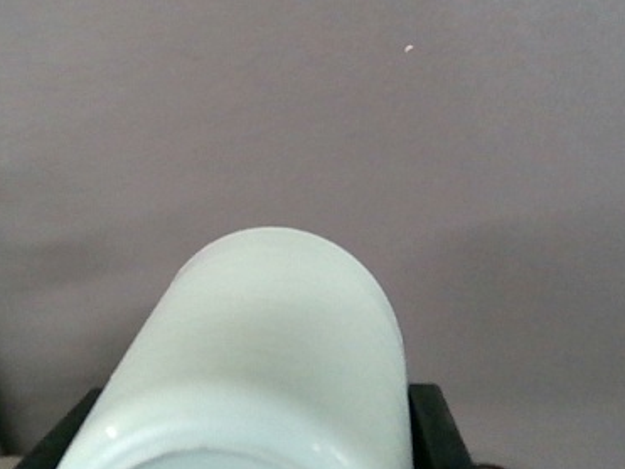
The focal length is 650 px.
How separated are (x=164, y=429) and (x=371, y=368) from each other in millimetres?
45

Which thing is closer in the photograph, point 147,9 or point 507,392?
point 147,9

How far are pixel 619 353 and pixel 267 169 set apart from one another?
180mm

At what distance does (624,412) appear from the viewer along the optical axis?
308 mm

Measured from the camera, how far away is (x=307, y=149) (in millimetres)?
290

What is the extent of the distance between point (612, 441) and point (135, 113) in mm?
265

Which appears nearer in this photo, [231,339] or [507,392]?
[231,339]

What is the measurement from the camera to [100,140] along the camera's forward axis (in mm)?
292

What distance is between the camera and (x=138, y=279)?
0.996 ft

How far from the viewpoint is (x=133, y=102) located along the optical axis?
28.9cm

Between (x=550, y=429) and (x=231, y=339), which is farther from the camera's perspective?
(x=550, y=429)

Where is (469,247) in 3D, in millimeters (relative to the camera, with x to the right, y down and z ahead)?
(70, 5, 296)

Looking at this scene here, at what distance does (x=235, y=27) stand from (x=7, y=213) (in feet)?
0.449

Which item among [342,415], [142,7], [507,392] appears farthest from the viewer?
[507,392]

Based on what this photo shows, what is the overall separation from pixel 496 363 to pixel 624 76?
0.139 meters

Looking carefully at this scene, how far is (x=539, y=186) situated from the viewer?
0.290m

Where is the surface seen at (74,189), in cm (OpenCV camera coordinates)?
(-11.0, -2.1, 29.7)

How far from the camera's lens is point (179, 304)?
0.461 feet

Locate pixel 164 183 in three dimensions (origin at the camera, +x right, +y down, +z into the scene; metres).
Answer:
(-0.068, -0.024, 0.295)

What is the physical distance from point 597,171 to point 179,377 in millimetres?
236

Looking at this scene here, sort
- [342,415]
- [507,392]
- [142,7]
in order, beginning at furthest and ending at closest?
[507,392] → [142,7] → [342,415]

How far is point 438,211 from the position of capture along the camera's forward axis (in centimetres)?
29.3

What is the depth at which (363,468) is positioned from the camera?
10.4 cm
